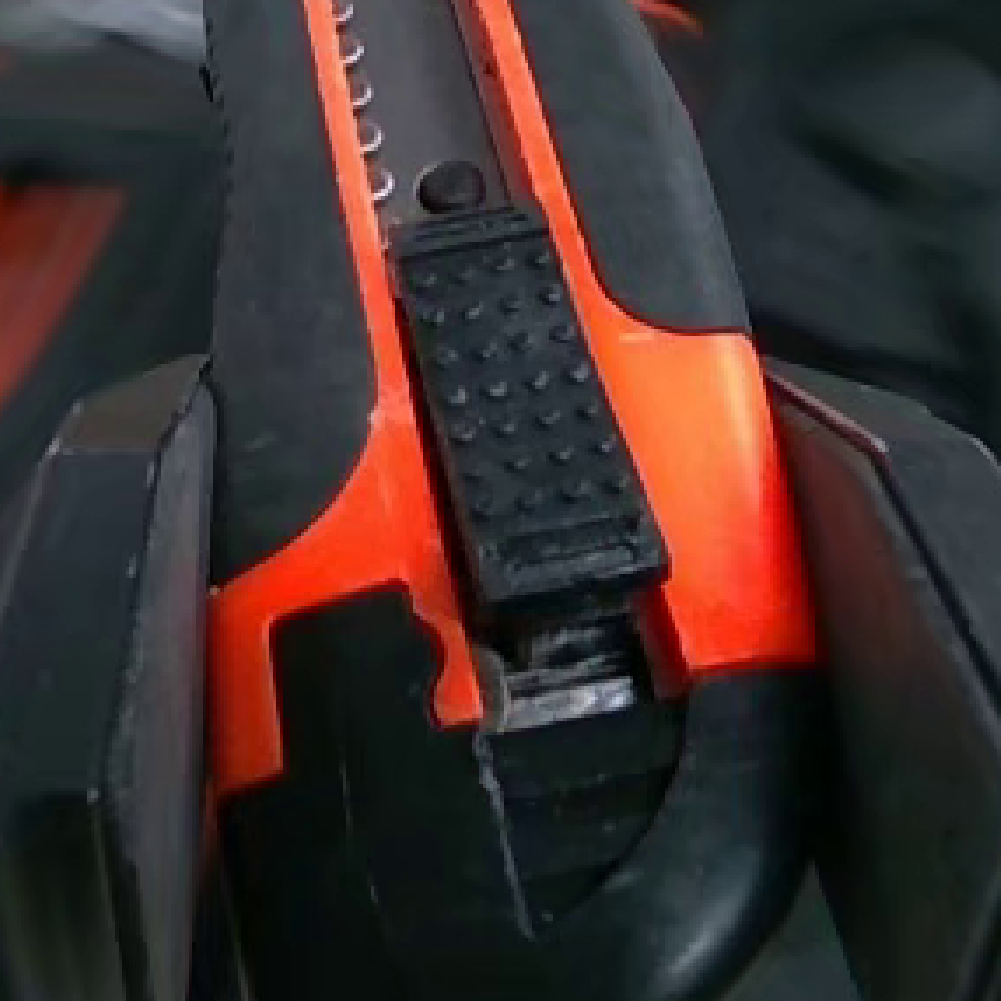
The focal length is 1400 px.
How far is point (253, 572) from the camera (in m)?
0.084
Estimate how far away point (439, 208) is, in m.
0.106
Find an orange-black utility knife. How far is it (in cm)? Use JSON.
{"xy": [512, 614], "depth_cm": 8.0}
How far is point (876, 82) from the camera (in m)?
0.230
